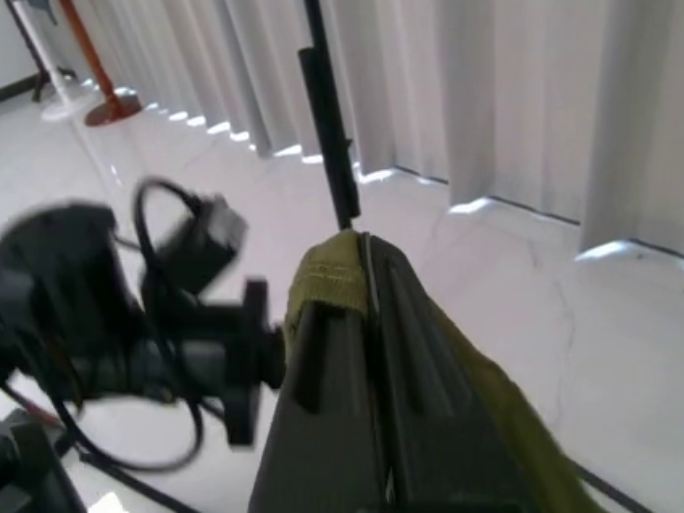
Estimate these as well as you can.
- Find the distance between the point at [194, 18] and the camera. Give it in feet.
= 6.8
- Please tell me the depth of the point at [557, 13] as seen from the camera. Give it in feet.
= 3.9
- If I'm looking through this camera, how far away is the point at [441, 137]? Give it in feet.
= 5.4
- Tell me the distance from the camera to the point at [152, 79]. Give it in feet.
= 9.1
- I'd like the distance from the camera to the point at [392, 128]. Give it in feet.
= 5.9
